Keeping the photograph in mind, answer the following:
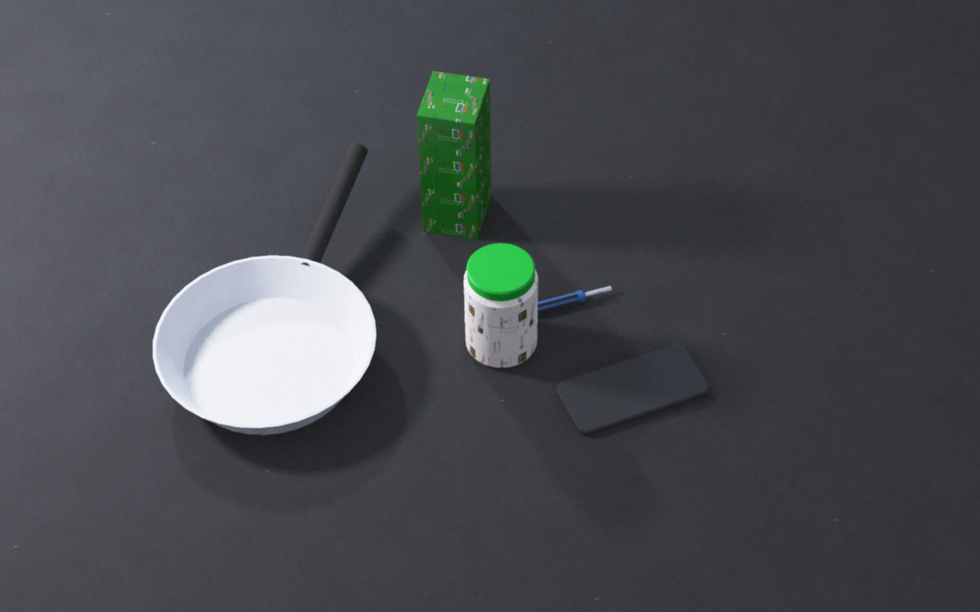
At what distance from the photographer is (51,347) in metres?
1.905

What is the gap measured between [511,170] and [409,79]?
0.208 metres

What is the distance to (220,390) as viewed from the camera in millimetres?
1859

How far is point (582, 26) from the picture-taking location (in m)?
2.250

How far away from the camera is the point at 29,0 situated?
2.296m

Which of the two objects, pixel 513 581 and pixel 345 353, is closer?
pixel 513 581

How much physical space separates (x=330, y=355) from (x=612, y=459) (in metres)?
0.334

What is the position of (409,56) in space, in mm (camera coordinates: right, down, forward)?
(-103, -322, 2215)

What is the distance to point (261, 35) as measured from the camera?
2244mm

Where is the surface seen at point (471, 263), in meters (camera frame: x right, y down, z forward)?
(-0.020, -0.045, 1.811)

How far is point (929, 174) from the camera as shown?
2.067 meters

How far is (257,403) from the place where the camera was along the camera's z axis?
1847 mm

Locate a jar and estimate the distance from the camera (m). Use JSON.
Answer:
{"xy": [501, 305], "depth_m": 1.796}

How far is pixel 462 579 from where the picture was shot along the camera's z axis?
170.7cm

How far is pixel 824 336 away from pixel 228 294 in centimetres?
66.6

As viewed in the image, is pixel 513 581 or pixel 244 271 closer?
pixel 513 581

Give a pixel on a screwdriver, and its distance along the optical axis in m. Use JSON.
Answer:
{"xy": [566, 300], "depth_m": 1.927}

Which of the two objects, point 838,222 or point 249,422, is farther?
point 838,222

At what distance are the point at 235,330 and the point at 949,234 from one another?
0.832m
